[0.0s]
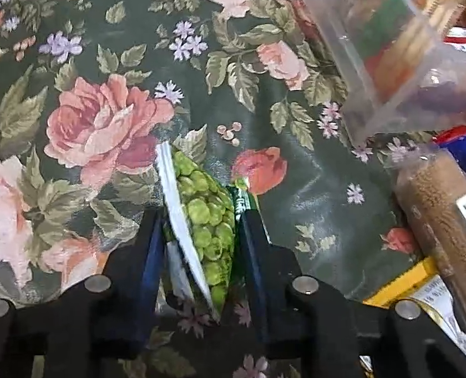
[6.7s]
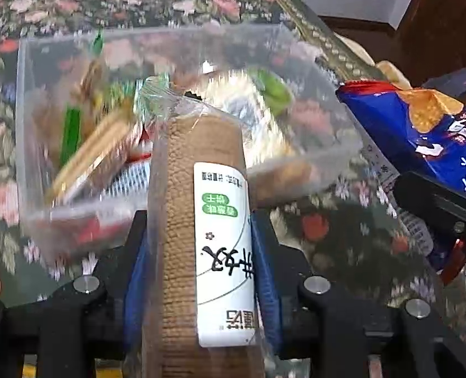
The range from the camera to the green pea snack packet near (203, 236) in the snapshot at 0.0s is 10.8 centimeters.
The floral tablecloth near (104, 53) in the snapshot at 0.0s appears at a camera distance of 16.8 centimeters.
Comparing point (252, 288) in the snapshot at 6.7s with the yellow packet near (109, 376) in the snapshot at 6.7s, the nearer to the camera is point (252, 288) in the snapshot at 6.7s.
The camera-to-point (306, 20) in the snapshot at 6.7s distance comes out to 50.9 centimeters.
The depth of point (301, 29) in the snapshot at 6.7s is 49.0 centimeters.
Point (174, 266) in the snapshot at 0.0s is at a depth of 10.7 centimeters.
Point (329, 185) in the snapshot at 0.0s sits 16.8 centimeters from the camera.
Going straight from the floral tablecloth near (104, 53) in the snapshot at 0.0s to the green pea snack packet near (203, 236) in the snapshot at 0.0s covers 12.4 centimeters.
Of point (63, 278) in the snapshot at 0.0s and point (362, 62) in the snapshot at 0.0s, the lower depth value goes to point (63, 278) in the snapshot at 0.0s.
